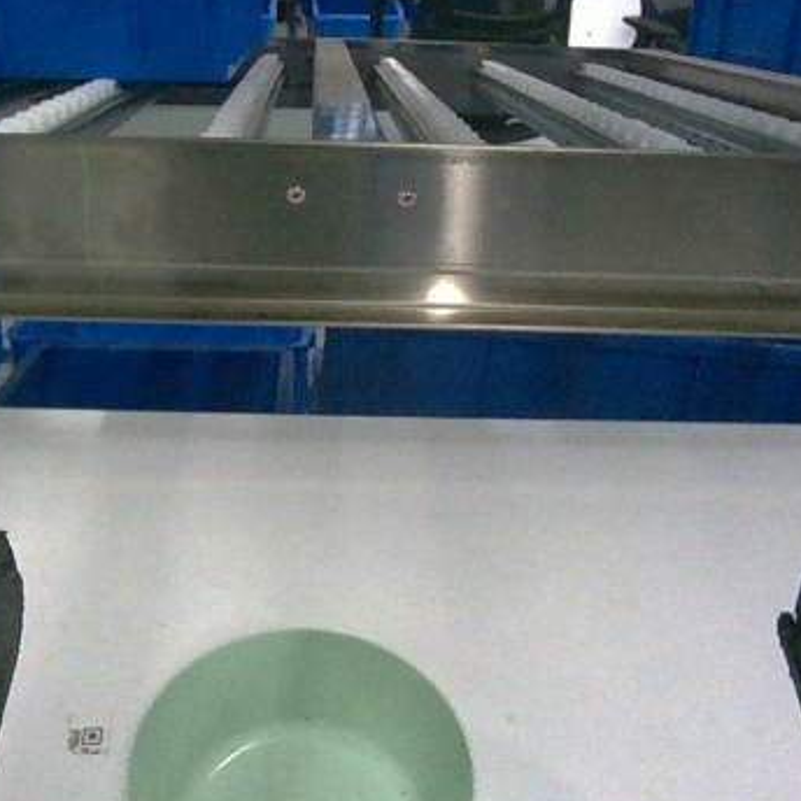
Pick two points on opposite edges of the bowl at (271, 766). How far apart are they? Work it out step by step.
True size ≈ 12.0 cm
Edge pixels: (126, 766), (473, 766)
Apparent size = 473 - 126 = 347 px
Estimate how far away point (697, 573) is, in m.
0.47
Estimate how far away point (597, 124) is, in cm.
82.7
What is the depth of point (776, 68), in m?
1.15
